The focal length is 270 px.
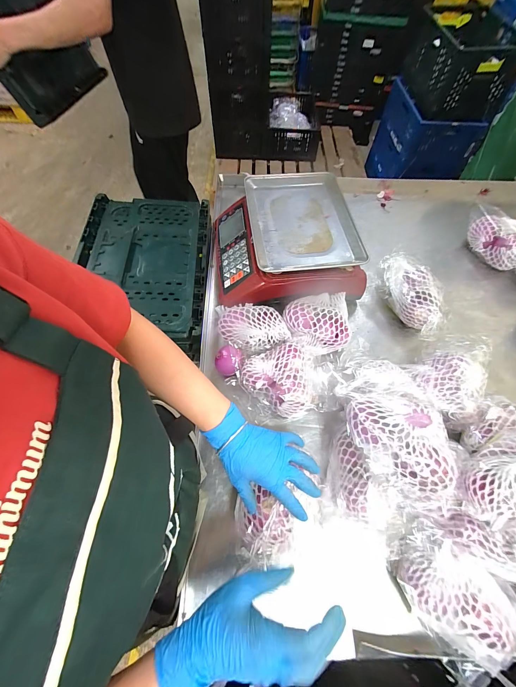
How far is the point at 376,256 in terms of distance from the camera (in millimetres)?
742

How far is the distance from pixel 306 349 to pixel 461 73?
1709mm

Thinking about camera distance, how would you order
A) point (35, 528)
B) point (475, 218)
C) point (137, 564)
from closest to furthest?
point (35, 528), point (137, 564), point (475, 218)

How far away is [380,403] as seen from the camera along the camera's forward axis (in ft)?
1.412

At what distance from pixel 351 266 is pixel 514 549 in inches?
20.91

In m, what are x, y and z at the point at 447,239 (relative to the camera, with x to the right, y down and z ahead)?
(0.564, -0.312, 0.783)

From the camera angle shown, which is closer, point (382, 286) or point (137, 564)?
point (137, 564)

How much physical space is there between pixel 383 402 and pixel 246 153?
96.24 inches

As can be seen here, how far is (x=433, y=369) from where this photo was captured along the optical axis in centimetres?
52.6

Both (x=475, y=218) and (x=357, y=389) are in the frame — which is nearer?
(x=357, y=389)

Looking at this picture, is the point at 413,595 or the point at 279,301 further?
the point at 279,301

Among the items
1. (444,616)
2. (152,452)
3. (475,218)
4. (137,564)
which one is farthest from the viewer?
(475,218)

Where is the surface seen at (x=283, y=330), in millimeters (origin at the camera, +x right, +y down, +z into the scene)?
(51, -27, 519)

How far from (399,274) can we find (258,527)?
1.927 feet

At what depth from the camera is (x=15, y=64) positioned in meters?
0.918

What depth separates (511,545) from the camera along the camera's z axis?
39.4 cm

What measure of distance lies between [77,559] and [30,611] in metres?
0.027

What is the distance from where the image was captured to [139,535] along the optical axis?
217mm

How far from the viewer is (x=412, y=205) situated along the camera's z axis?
884 millimetres

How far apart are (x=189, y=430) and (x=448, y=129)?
205.0 centimetres

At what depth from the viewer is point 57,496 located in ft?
0.589

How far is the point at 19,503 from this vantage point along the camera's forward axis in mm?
168

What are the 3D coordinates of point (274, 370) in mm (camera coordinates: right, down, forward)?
(33, 48, 509)
